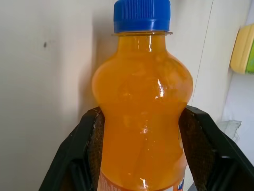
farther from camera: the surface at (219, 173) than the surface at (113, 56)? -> No.
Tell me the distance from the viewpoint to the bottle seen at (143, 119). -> The depth is 8.2 centimeters.
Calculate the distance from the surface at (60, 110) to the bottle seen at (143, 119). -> I'd say 4.8 centimeters.
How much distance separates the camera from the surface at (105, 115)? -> I'd say 8.9 centimeters.
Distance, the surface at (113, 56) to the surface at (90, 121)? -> It's about 3.9 centimeters.
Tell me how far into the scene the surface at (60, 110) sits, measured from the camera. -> 9.1 centimeters.
